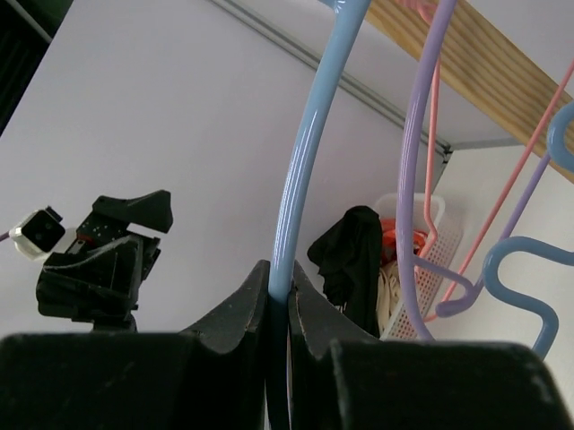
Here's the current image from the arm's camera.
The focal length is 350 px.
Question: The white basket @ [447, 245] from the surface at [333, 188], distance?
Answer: 31.7 centimeters

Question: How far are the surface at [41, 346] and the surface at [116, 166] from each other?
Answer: 83.1 centimeters

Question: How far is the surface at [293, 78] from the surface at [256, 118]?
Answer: 13.5 centimeters

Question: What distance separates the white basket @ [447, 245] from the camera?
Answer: 71.9 centimeters

